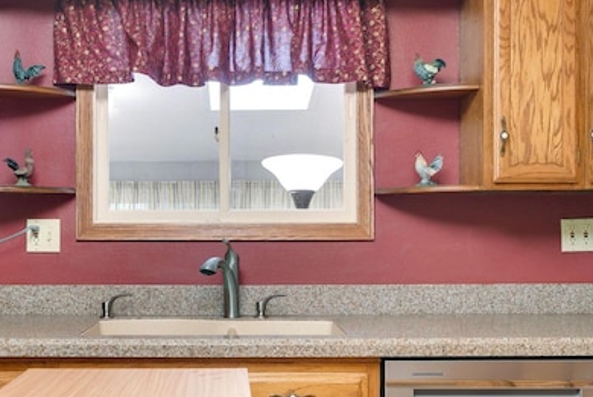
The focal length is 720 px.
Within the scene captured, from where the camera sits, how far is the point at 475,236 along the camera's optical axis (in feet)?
8.88

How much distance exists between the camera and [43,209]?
8.43 feet

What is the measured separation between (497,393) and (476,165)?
780 millimetres

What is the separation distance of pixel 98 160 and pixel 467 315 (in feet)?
4.75

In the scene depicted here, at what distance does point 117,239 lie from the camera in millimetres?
2576

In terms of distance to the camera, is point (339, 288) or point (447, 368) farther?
point (339, 288)

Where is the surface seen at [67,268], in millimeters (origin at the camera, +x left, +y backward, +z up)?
(837, -2572, -257)

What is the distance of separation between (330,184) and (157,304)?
779mm

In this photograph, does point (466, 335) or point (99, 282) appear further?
point (99, 282)

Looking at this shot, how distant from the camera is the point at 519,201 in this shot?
2.72 m

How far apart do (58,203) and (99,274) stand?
30 cm

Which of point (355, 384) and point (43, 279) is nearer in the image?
point (355, 384)

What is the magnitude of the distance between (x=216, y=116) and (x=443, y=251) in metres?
0.97

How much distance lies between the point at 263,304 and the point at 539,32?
128cm

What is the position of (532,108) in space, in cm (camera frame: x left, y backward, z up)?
(-75, -240, 29)

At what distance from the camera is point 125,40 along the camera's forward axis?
2.54 metres

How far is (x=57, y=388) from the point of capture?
1332mm

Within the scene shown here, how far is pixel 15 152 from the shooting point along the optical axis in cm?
256

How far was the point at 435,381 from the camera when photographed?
2.05m

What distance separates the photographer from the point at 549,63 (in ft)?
7.89

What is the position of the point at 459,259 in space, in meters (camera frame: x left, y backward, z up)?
(-0.59, -2.70, -0.22)
